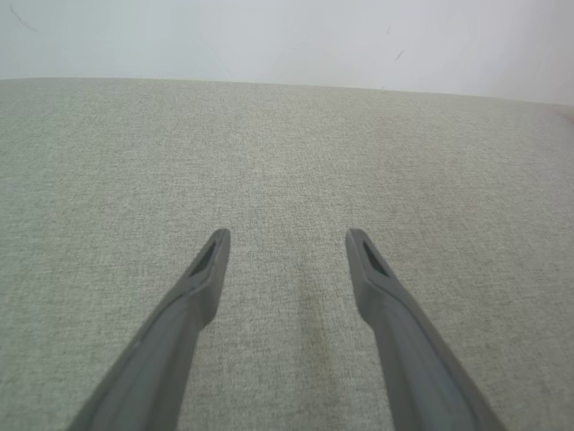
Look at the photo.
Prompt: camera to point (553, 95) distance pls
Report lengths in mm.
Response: The depth is 582 millimetres.

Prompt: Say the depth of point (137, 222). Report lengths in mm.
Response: Somewhere near 154 millimetres.

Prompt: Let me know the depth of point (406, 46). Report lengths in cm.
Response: I'd estimate 47.1 centimetres.

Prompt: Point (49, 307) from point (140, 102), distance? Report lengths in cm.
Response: It comes to 19.0 centimetres.

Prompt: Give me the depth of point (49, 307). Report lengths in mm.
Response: Somewhere near 121 millimetres.

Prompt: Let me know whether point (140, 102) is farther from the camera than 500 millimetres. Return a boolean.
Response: false

